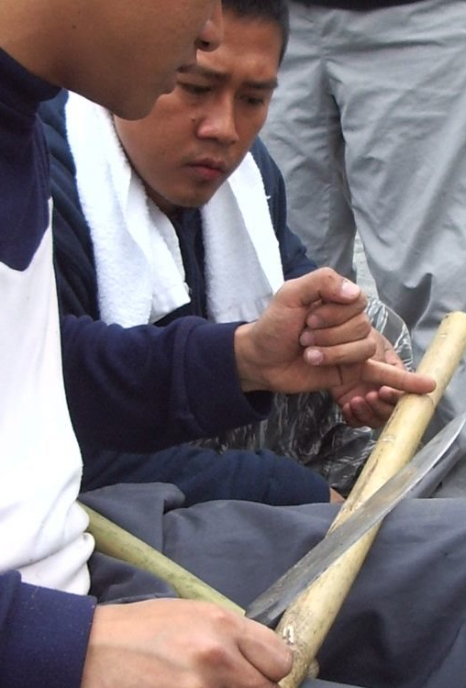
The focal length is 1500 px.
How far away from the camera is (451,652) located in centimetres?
202

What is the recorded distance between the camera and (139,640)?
1.52 meters

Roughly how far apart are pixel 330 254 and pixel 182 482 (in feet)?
5.04

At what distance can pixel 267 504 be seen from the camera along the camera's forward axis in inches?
96.6

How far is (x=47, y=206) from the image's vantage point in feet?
6.32

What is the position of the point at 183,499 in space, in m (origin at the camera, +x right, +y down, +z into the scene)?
(-0.08, 0.25, 2.39)

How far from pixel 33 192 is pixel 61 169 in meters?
0.73

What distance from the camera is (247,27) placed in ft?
8.67

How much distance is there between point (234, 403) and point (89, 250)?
0.43 metres

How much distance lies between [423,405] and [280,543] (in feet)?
1.13

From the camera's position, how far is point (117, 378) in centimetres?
230

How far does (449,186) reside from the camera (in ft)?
12.0

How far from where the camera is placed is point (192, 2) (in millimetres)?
1704

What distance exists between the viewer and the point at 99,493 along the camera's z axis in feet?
7.48

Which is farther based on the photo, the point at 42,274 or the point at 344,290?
the point at 344,290

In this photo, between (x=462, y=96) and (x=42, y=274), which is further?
(x=462, y=96)

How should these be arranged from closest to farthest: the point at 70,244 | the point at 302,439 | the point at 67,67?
the point at 67,67 → the point at 70,244 → the point at 302,439

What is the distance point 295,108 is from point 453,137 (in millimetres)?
444

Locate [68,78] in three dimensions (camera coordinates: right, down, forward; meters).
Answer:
(-0.19, -0.31, 1.76)

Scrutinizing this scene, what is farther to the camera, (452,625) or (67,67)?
(452,625)

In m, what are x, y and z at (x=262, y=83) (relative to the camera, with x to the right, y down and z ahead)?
(0.05, -0.46, 2.69)

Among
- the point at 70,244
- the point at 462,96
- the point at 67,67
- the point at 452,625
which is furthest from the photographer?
the point at 462,96

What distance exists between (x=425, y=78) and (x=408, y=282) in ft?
1.62
